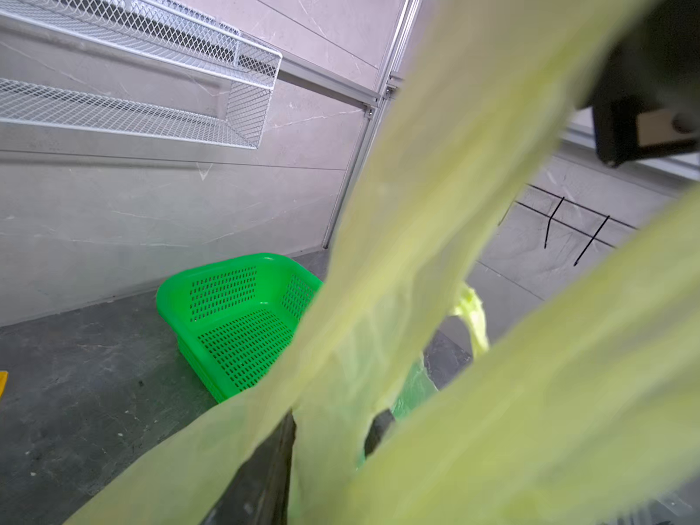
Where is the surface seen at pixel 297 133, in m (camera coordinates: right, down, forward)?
(-0.121, -0.272, 0.642)

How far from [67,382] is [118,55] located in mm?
400

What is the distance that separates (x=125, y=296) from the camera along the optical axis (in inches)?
19.43

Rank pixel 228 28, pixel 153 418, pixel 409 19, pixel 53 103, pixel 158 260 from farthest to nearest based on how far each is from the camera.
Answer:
pixel 409 19 → pixel 158 260 → pixel 228 28 → pixel 153 418 → pixel 53 103

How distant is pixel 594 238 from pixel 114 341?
0.86m

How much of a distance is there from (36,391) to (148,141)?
34.0cm

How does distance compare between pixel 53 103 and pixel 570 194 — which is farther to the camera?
pixel 570 194

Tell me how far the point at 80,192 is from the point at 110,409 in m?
0.28

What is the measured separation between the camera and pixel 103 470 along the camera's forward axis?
30.2 centimetres

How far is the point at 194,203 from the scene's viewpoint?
52.7 cm

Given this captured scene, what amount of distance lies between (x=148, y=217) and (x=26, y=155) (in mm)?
165

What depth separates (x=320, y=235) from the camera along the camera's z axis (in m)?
0.90

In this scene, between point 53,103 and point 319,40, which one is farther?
point 319,40

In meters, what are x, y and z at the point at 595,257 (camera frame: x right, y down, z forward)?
(0.473, -0.010, 0.608)

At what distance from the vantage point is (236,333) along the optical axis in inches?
20.11

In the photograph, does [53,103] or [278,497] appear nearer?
[278,497]

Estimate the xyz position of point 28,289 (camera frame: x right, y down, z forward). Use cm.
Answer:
(-46.2, 3.7, 38.5)

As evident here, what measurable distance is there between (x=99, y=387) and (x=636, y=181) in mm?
905

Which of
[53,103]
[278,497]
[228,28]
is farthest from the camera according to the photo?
[228,28]

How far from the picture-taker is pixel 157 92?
0.40 meters

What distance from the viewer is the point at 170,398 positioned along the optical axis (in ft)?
1.26

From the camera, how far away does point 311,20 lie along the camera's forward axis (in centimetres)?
53.3

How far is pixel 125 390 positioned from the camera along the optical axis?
1.218 ft
